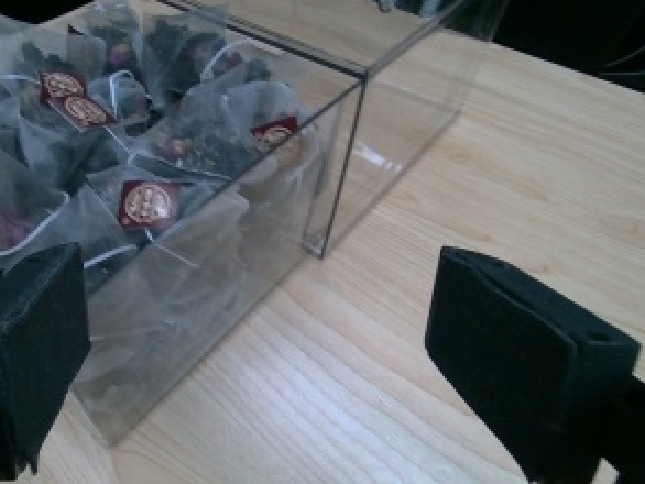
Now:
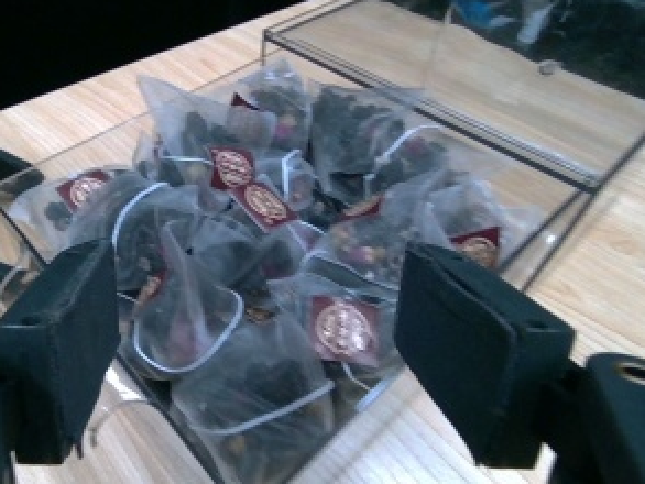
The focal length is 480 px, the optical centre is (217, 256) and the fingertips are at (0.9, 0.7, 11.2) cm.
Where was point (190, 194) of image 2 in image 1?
[13, 106]
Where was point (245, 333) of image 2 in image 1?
[62, 217]
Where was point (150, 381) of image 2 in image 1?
out of view
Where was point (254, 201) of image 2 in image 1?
[73, 108]
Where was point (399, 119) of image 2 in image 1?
[221, 39]
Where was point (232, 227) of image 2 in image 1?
[53, 132]
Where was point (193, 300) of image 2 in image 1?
[14, 194]
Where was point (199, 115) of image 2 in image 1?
[34, 46]
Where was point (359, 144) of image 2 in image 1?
[180, 60]
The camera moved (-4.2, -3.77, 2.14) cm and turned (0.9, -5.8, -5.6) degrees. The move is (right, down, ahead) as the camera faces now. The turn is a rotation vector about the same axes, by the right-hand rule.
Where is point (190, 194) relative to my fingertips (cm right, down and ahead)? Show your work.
In image 1: (13, 106)
Lens distortion: small
With the camera's turn undone = (13, 106) rotated by (-0.9, 5.8, 5.6) degrees = (83, 103)
Parallax in x = 83 - 190 = -107 px
Pixels from centre = 83 - 217 = -134 px
Depth = (focal length * move right - pixels from centre * move ahead) / parallax = (480 * (-4.2) - (-134) * 2.14) / (-107) = (-2016 - (-286.76)) / (-107) = -1729.24 / (-107) = 16.2 cm
Right of the camera = (x - centre x) * depth / focal length = (190 - 217) * 16.2 / 480 = -0.9 cm
Down from the camera = (y - centre y) * depth / focal length = (194 - 256) * 16.2 / 480 = -2.1 cm
From the fingertips = (right, down, depth) - fingertips = (-0.9, -2.1, 16.2) - (0.9, 0.7, 11.2) = (-1.8, -2.8, 5.0) cm
Between the fingers? no
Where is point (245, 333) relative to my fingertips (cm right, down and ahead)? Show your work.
In image 1: (62, 217)
Lens distortion: small
With the camera's turn undone = (62, 217) rotated by (-0.9, 5.8, 5.6) degrees = (118, 213)
Parallax in x = 118 - 245 = -127 px
Pixels from centre = 118 - 217 = -99 px
Depth = (focal length * move right - pixels from centre * move ahead) / parallax = (480 * (-4.2) - (-99) * 2.14) / (-127) = (-2016 - (-211.86)) / (-127) = -1804.14 / (-127) = 14.2 cm
Right of the camera = (x - centre x) * depth / focal length = (245 - 217) * 14.2 / 480 = 0.8 cm
Down from the camera = (y - centre y) * depth / focal length = (333 - 256) * 14.2 / 480 = 2.3 cm
From the fingertips = (right, down, depth) - fingertips = (0.8, 2.3, 14.2) - (0.9, 0.7, 11.2) = (-0.1, 1.6, 3.0) cm
Between the fingers? no
